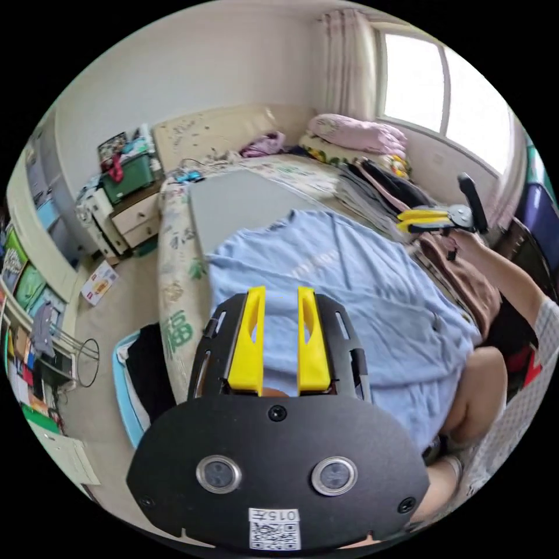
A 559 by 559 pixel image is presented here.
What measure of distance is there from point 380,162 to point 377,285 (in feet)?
3.83

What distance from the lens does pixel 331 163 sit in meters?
1.18

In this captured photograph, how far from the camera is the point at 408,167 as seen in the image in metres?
1.07

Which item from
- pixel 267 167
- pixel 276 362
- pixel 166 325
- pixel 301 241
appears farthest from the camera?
pixel 267 167

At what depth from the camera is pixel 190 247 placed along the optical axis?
1.720 ft

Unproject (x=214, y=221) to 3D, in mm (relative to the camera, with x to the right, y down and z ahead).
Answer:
(-265, -247, 583)

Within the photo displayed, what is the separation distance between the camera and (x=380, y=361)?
0.837 ft

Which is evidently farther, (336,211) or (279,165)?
(279,165)

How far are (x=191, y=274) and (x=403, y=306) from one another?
0.57 metres

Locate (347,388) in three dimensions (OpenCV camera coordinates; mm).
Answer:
(27, 43, 57)

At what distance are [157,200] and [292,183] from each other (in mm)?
1143

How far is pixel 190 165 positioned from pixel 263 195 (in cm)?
106.9

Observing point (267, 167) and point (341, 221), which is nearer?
point (341, 221)

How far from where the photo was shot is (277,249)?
1.500 ft

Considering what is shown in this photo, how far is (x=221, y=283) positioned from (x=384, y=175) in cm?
75.0

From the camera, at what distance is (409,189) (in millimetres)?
484

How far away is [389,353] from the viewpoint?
262 millimetres

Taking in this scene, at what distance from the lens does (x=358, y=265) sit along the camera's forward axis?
0.41 metres

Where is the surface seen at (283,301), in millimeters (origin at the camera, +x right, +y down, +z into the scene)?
(4, 37, 354)

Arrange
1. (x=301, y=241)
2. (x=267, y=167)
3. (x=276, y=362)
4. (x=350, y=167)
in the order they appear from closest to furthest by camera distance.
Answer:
(x=276, y=362), (x=301, y=241), (x=350, y=167), (x=267, y=167)

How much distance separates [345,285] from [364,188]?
506 mm

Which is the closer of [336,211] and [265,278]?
[265,278]

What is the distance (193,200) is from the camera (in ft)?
2.49
